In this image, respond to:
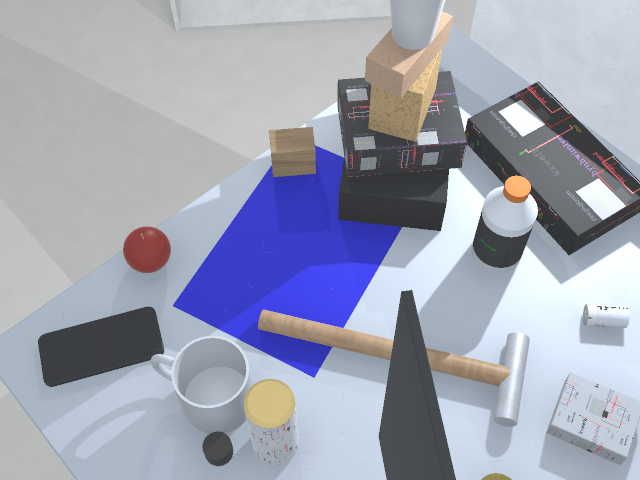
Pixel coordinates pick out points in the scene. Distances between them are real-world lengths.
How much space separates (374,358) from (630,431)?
303 mm

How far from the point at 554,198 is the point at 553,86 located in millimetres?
321

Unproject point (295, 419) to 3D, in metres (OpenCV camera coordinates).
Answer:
(-0.026, 0.190, 0.914)

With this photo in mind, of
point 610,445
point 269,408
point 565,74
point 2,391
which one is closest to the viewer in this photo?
point 269,408

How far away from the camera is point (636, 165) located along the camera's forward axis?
120.3cm

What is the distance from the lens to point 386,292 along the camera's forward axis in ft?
3.616

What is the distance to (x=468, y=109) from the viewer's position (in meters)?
1.258

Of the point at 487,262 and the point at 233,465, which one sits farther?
the point at 487,262

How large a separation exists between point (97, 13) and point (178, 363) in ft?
5.892

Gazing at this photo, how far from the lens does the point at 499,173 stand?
118.3 cm

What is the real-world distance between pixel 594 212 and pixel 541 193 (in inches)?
2.77

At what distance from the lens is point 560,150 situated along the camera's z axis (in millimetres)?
1157

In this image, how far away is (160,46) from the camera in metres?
2.437

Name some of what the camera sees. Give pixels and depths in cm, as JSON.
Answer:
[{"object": "box", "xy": [395, 151], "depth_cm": 107.6}, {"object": "hammer", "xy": [438, 359], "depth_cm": 102.6}]

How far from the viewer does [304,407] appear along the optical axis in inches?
40.27

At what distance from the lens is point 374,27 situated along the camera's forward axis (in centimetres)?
247.0

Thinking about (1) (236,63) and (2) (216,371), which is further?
(1) (236,63)

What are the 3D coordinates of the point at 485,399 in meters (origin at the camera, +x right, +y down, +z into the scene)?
(0.196, 0.189, 1.026)
